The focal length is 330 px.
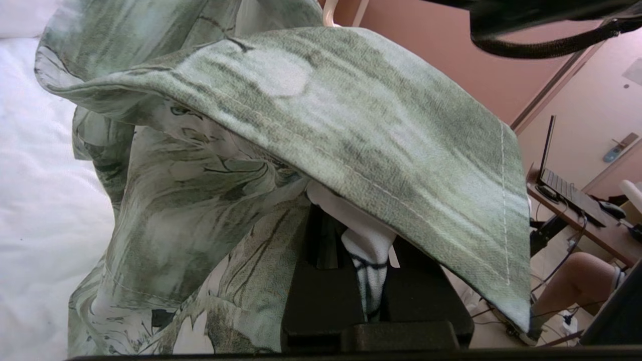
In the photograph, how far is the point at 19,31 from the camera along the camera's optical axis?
0.684 m

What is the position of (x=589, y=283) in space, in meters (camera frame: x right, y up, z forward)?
(1.007, -0.367, 1.195)

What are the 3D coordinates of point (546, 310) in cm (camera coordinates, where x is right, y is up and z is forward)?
(98.6, -54.5, 139.1)

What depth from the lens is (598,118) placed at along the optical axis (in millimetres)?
2738

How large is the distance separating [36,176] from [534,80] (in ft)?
9.445

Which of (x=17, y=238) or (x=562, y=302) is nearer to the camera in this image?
(x=17, y=238)

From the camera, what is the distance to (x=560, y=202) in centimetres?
97.2

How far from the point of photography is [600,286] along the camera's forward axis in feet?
3.872

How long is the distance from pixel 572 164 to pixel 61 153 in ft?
12.047

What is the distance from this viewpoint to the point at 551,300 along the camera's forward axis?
4.422 feet

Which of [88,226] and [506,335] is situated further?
[506,335]

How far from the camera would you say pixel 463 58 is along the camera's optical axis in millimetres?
2388

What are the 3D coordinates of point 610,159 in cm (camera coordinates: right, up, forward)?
(256.7, 22.7, 282.3)

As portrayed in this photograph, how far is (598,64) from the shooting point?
2.576m

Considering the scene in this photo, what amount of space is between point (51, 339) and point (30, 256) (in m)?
0.094

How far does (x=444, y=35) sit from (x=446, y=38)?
0.080 ft

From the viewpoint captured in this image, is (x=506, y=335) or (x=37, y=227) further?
(x=506, y=335)

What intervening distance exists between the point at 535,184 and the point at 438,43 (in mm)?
1739

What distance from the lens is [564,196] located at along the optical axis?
3.318ft

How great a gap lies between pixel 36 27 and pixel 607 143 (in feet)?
12.403

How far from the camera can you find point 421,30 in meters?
2.367
